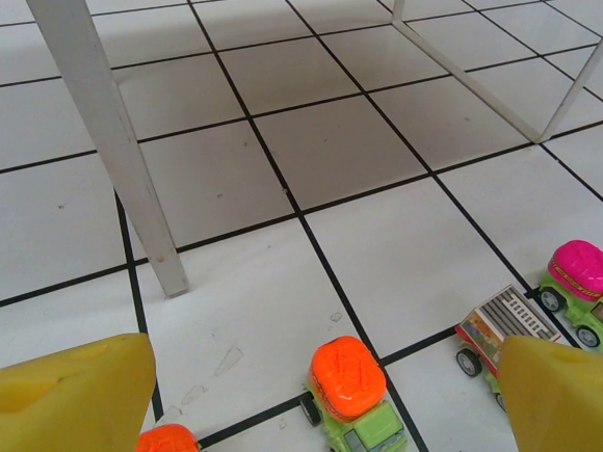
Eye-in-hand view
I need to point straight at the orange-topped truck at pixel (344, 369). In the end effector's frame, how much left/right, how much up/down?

right: 0.8 cm; down: 5.7 cm

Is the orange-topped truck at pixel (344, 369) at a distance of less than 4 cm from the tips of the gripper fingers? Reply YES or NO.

NO

